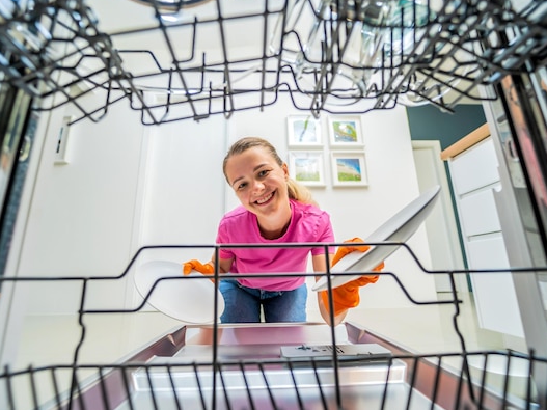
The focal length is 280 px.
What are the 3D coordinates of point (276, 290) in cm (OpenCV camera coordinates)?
(1, 26, 88)

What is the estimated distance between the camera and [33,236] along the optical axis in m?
0.27

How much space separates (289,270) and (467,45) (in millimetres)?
678

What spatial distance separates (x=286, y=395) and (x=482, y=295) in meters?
1.24

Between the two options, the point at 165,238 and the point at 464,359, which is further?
the point at 165,238

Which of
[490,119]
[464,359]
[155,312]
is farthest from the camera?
[155,312]

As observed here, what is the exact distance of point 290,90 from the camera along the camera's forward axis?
0.35 meters

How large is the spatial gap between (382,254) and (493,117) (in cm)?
20

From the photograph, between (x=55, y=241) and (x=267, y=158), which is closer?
(x=267, y=158)

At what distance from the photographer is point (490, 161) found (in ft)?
3.60

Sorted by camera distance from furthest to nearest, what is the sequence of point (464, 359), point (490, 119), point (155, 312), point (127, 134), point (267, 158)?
point (127, 134)
point (155, 312)
point (267, 158)
point (490, 119)
point (464, 359)

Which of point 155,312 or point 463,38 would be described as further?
point 155,312

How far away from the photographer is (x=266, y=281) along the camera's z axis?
0.84 m

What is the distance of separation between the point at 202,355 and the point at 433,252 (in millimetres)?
2899

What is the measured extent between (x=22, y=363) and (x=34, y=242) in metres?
0.80

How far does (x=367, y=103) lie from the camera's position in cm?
243

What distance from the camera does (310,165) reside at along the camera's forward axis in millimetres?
2303

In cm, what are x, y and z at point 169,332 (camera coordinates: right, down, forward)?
(-19, 23, 51)

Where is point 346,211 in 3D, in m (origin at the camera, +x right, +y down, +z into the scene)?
(0.58, 0.05, 2.29)

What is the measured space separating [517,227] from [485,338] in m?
1.30

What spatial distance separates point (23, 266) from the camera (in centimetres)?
26

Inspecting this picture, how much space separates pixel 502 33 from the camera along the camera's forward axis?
0.93 feet

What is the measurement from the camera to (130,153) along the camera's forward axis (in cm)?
222
